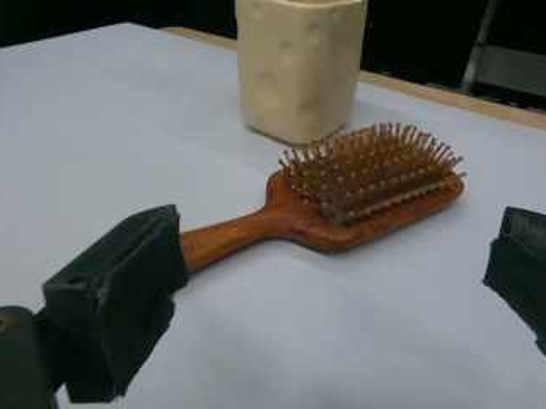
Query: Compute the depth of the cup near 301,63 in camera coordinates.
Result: Approximately 26.5 centimeters.
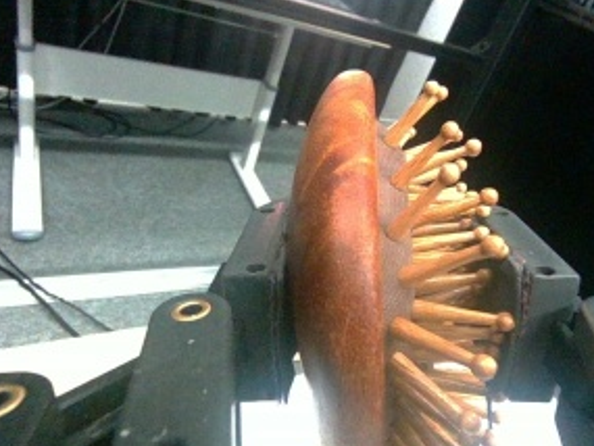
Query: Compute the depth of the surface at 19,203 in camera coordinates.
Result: Approximately 135.5 centimeters.
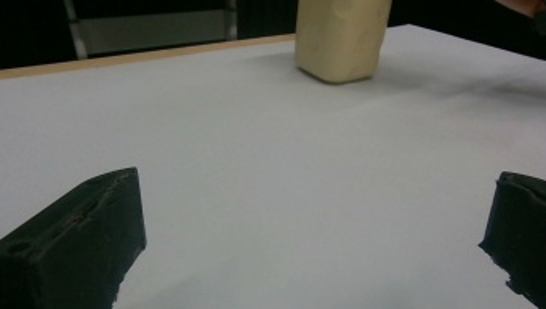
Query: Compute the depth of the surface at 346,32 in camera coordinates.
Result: Approximately 36.9 centimeters.
